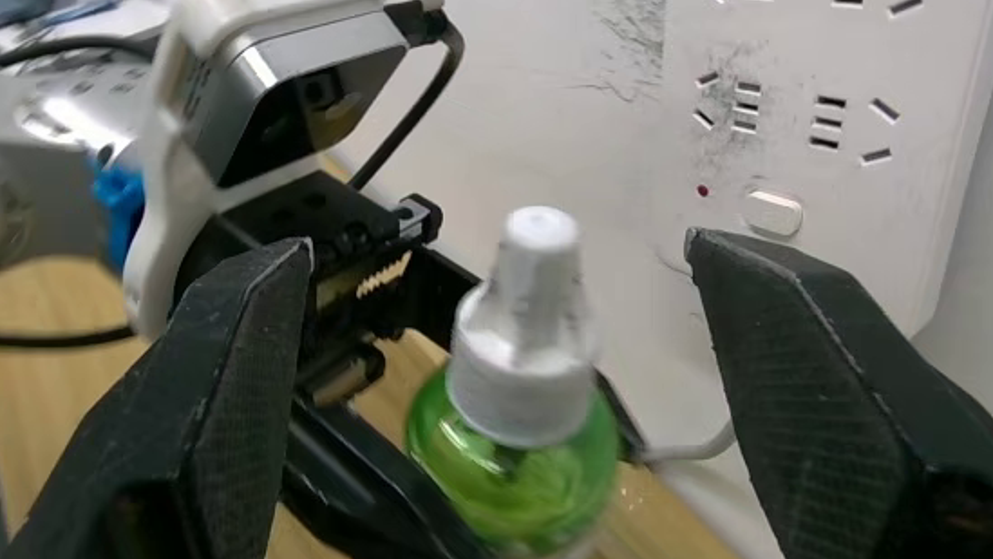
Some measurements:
(1) Is the white cap near <520, 378>'s width under 2 inches?
1) Yes
2) No
Solution: 1
(2) What distance is the white cap near <520, 378> from the camera at?
1) 2 inches
2) 5 inches
3) 10 inches
Solution: 2
(3) How far does the green bottle near <510, 427> lie from the point of view of this shot?
1) 20 inches
2) 5 inches
3) 40 inches
4) 10 inches
Solution: 2
